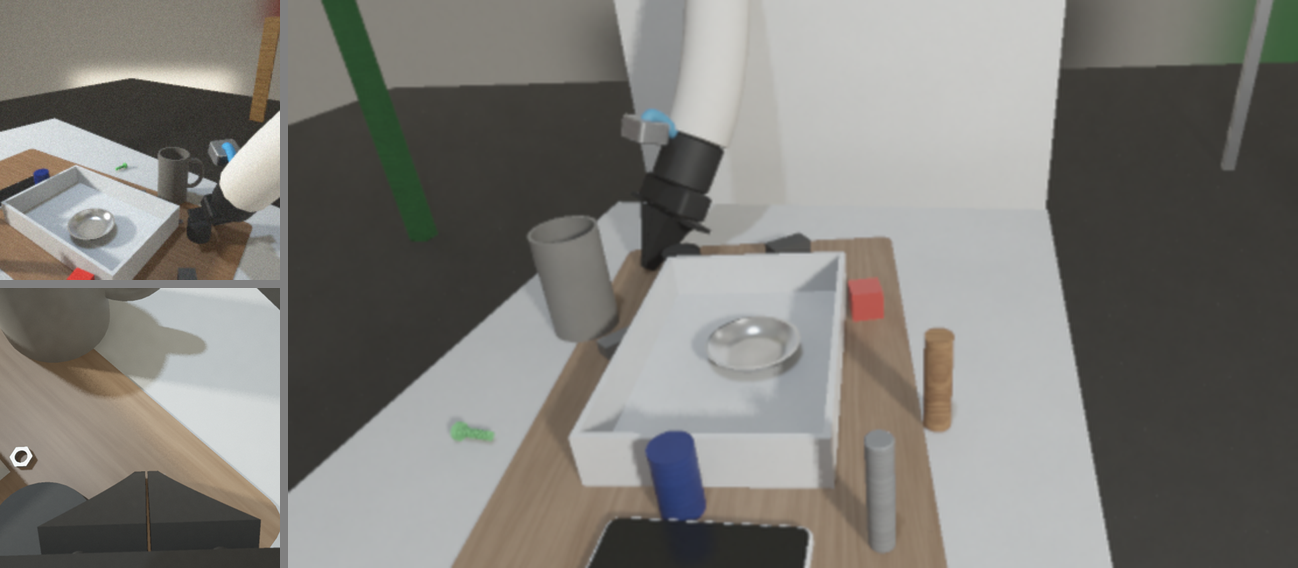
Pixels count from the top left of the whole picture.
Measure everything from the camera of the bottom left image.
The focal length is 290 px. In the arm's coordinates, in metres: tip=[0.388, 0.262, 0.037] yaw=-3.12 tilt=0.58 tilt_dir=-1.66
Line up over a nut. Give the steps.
Nut: at (17, 454)
Spot straight below the gripper: (146, 484)
Offset right in the image ≈ -0.066 m
Offset up in the image ≈ 0.017 m
Image right, in the arm's axes = (cos(yaw), sin(yaw)) = (cos(-3.12), sin(-3.12)) = (-1.000, -0.022)
Image up, in the arm's axes = (-sin(yaw), cos(yaw)) = (0.022, -1.000)
Move = offset right · image right + offset up · image up = -0.066 · (-1.000, -0.022) + 0.017 · (0.022, -1.000) = (0.066, -0.016) m
Goal = tip + move = (0.388, 0.262) + (0.066, -0.016) = (0.454, 0.246) m
Length of the move = √(0.066² + (-0.016)²) = 0.068 m
Lined up before moving (within 0.02 m)? 0.068 ≥ 0.02, so no
